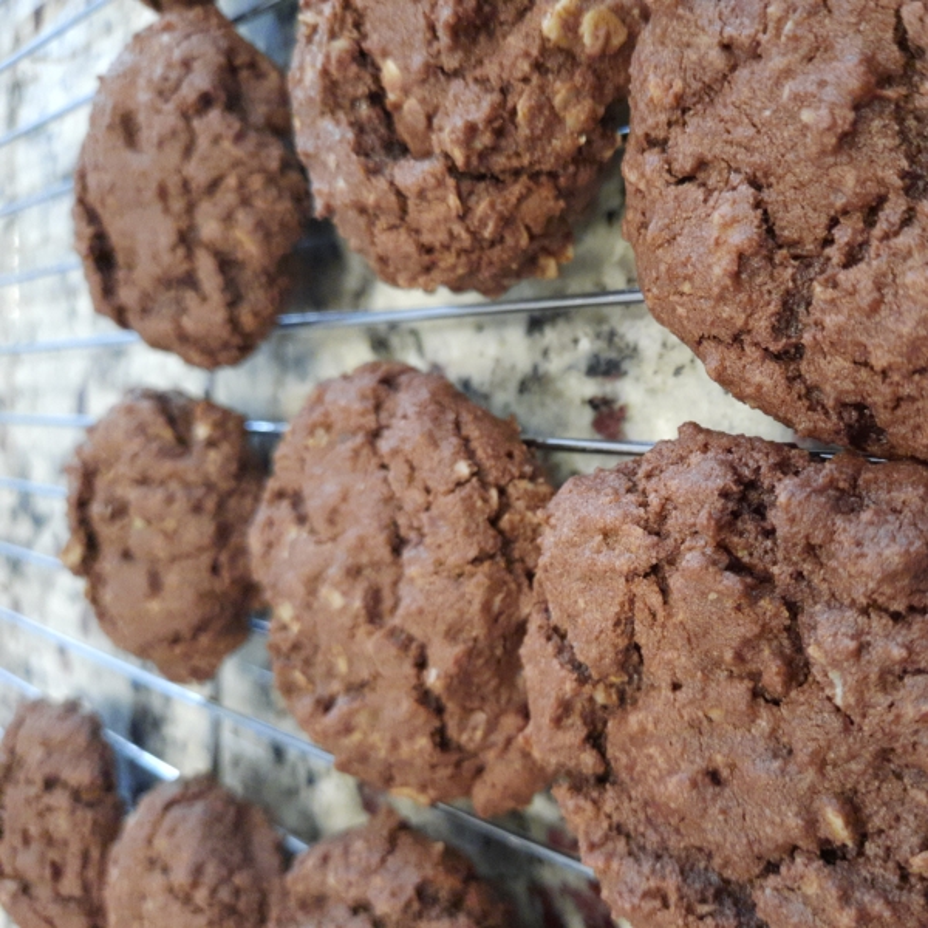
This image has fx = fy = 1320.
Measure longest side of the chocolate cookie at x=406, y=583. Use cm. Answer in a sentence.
I'd put the chocolate cookie at x=406, y=583 at 6.2 centimetres.
